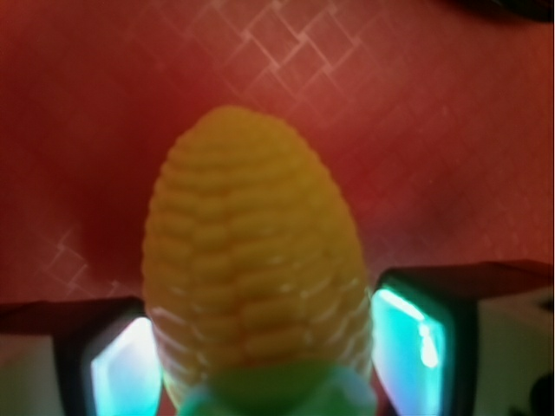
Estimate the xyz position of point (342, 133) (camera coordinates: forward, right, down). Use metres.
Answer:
(0.065, 0.018, -0.018)

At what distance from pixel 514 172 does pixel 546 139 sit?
14 millimetres

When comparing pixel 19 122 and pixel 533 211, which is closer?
pixel 19 122

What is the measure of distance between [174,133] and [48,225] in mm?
37

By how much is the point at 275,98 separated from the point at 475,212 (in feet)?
0.210

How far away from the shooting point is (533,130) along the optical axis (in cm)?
7.0

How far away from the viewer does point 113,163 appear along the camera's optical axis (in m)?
0.061

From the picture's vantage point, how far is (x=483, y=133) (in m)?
0.069

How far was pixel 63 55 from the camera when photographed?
0.053m

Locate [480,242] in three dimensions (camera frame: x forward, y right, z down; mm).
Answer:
(80, 64, 9)

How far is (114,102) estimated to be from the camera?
0.057 m

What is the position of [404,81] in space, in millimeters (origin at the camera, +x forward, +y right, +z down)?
(62, 32, -29)

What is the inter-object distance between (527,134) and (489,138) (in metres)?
0.013

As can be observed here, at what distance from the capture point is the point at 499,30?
0.060 meters

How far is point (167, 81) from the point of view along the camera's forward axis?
0.188ft

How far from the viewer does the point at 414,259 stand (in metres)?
0.079

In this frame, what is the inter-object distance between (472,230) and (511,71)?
0.141 feet

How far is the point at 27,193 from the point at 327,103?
7.0 cm

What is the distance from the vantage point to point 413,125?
0.216 feet
